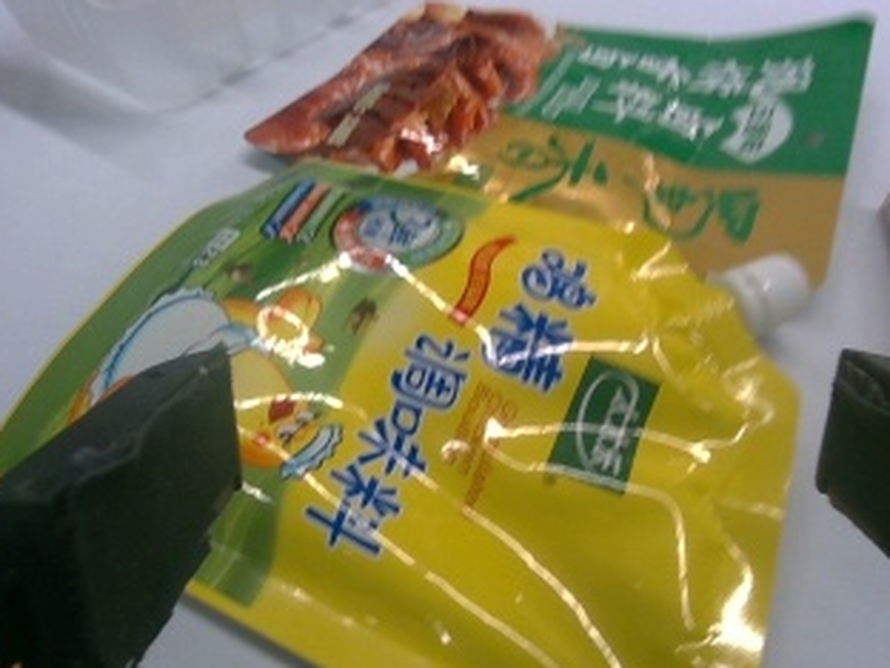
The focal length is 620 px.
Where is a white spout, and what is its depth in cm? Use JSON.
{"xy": [765, 289], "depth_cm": 17.3}
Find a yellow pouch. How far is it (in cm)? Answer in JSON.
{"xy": [469, 423], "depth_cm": 15.5}
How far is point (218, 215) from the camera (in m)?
0.213
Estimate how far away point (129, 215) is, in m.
0.247
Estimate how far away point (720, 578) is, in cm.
13.4
